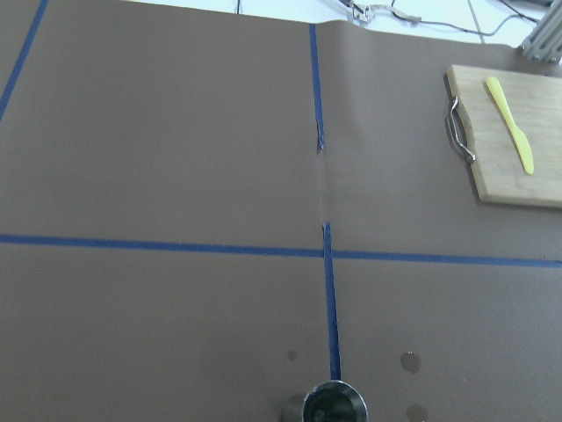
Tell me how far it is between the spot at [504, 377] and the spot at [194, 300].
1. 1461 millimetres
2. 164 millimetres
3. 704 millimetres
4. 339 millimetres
4
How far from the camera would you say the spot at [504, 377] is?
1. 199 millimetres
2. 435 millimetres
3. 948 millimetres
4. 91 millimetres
2
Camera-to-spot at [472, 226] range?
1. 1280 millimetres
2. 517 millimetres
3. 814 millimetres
2
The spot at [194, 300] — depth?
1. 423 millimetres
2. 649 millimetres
1
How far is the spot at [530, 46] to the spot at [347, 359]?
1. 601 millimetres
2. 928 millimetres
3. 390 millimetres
1
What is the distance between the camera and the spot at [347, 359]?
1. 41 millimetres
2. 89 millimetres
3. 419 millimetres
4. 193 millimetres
3
